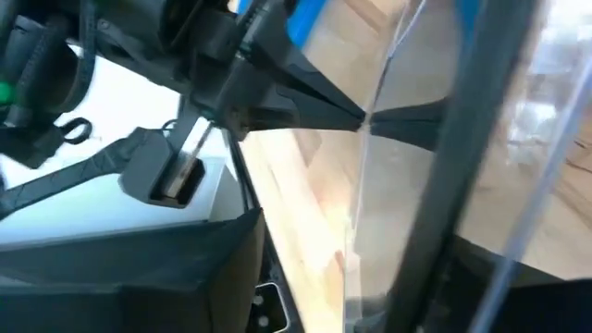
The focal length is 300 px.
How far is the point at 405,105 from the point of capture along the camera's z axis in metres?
0.160

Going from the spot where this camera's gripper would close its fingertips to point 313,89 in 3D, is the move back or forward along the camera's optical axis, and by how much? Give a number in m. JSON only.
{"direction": "forward", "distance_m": 0.056}

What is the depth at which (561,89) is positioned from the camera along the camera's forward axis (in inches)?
4.11

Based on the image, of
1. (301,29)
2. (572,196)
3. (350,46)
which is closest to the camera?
(572,196)

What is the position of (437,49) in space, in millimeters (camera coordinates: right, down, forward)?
(67, -58, 147)

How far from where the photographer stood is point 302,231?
260mm

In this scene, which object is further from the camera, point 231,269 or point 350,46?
point 350,46

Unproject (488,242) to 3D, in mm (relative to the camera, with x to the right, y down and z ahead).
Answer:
(80, 33, 127)

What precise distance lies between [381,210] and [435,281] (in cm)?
10.5

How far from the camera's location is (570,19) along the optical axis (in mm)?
102

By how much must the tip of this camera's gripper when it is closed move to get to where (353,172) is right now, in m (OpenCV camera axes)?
(0.025, -0.014, 0.092)

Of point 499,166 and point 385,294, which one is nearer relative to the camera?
point 499,166

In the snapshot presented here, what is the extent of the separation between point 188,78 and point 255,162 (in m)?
0.197

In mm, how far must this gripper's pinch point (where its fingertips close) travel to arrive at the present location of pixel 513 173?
77

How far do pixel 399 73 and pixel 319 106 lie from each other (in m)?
0.048

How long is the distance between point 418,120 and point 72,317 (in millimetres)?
142

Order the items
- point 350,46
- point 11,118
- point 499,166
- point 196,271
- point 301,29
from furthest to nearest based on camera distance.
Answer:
1. point 301,29
2. point 350,46
3. point 11,118
4. point 499,166
5. point 196,271

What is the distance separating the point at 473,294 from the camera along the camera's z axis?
62 mm

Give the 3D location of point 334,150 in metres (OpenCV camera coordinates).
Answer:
(0.024, -0.012, 0.218)

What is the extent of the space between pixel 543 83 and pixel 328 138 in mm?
134

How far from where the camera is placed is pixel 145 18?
13.5 centimetres

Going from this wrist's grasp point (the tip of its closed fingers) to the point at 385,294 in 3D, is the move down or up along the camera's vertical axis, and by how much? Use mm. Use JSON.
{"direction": "down", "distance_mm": 59}

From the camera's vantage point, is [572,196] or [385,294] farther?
[385,294]

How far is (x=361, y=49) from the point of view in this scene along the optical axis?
0.628 ft

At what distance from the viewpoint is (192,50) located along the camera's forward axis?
150mm

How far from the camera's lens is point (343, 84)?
0.207 meters
